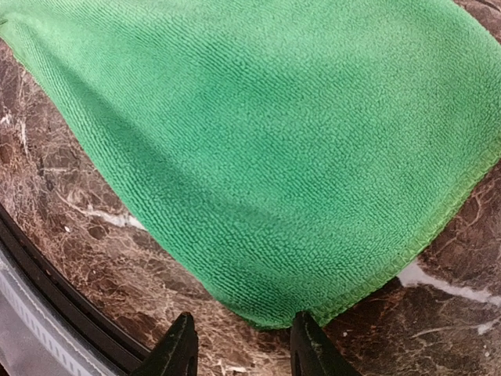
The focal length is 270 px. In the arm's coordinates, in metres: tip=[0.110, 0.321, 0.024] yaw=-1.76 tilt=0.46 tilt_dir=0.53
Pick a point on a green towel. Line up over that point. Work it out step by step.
Green towel: pixel (293, 142)
Going straight down, the gripper lands at: (247, 319)
Error right in the picture: about 0.016 m
Error up in the picture: about 0.067 m
Picture right, in the arm's axes = (cos(yaw), sin(yaw)) = (cos(-1.76), sin(-1.76)) = (-0.188, -0.982)
Picture up, in the arm's axes = (-sin(yaw), cos(yaw)) = (0.982, -0.188)
Move = error right * picture right + error up * picture up = 0.016 * (-0.188, -0.982) + 0.067 * (0.982, -0.188) = (0.063, -0.028) m
New position = tip + move = (0.110, 0.321) + (0.063, -0.028) = (0.173, 0.293) m
Length of the move = sqrt(0.063^2 + (-0.028)^2) = 0.069 m
Already lined up (within 0.02 m)? 0.069 >= 0.02, so no
